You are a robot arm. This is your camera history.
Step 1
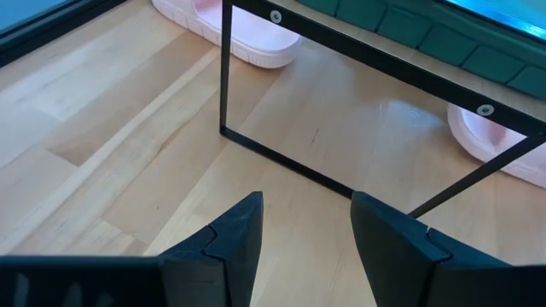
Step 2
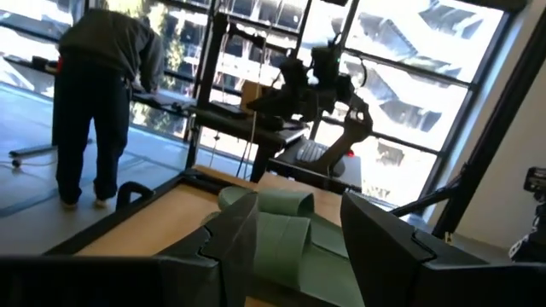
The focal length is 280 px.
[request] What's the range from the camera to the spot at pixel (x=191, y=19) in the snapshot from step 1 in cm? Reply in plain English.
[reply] By my estimate, the spot at pixel (x=191, y=19) in the snapshot from step 1 is 35.6 centimetres from the camera.
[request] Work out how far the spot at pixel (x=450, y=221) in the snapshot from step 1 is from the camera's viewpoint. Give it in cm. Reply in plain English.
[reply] The range from the camera to the spot at pixel (x=450, y=221) in the snapshot from step 1 is 28.1 centimetres.
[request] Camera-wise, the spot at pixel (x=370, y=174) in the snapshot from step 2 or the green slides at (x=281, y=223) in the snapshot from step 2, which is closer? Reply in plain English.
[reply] Comparing the spot at pixel (x=370, y=174) in the snapshot from step 2 and the green slides at (x=281, y=223) in the snapshot from step 2, the smaller distance from the camera belongs to the green slides at (x=281, y=223) in the snapshot from step 2.
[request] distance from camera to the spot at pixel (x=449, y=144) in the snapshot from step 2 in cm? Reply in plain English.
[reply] From where the picture was taken, the spot at pixel (x=449, y=144) in the snapshot from step 2 is about 323.5 centimetres away.
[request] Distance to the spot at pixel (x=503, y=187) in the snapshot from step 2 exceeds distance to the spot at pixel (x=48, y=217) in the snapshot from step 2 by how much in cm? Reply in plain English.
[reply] The depth offset of the spot at pixel (x=503, y=187) in the snapshot from step 2 relative to the spot at pixel (x=48, y=217) in the snapshot from step 2 is 101.0 centimetres.
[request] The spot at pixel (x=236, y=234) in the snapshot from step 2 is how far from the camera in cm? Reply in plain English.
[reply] The spot at pixel (x=236, y=234) in the snapshot from step 2 appears at a camera distance of 6.9 centimetres.
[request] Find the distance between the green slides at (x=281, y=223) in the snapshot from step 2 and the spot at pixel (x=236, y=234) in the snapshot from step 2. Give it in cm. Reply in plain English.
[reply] The segment joining the green slides at (x=281, y=223) in the snapshot from step 2 and the spot at pixel (x=236, y=234) in the snapshot from step 2 has a length of 28.1 centimetres.
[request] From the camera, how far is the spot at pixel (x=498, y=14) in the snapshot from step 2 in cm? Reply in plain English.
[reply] The estimated depth of the spot at pixel (x=498, y=14) in the snapshot from step 2 from the camera is 284.2 centimetres.
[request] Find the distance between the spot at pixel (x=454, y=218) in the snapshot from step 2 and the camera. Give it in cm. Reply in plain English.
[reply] The spot at pixel (x=454, y=218) in the snapshot from step 2 lies at roughly 70.0 centimetres from the camera.
